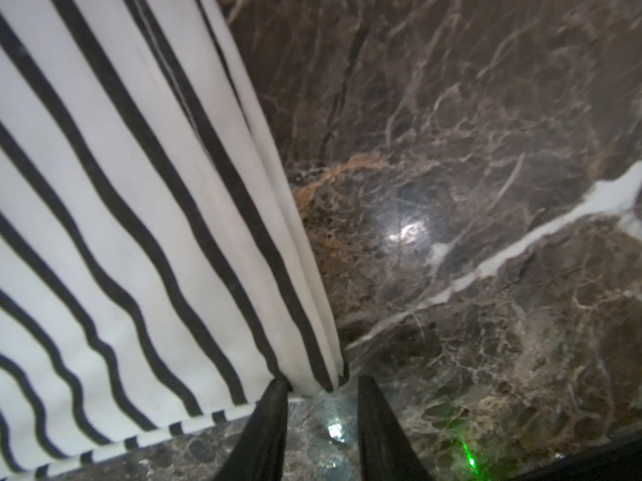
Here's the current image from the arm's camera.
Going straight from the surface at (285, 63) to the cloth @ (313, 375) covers 98 millimeters.
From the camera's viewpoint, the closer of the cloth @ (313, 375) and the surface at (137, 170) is the surface at (137, 170).
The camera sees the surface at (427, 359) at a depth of 104 millimeters.
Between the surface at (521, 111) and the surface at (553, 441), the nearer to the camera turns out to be the surface at (521, 111).
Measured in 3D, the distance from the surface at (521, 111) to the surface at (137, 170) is 110 millimeters.
